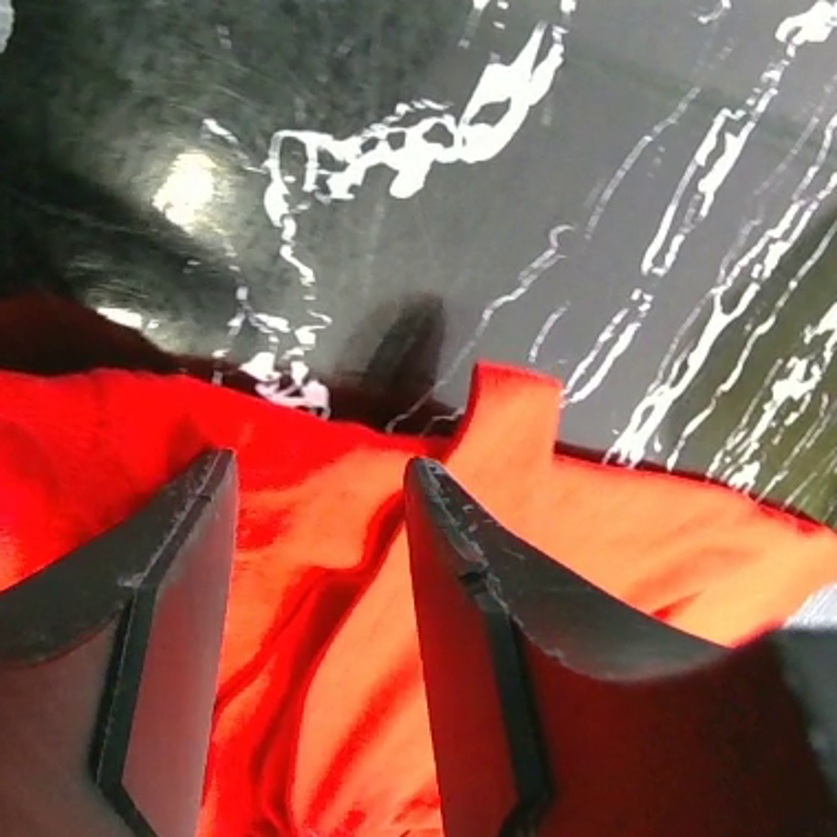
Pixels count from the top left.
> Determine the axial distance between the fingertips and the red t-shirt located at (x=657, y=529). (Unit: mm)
Around 77 mm
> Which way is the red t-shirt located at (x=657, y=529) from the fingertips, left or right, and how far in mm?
Right 123 mm
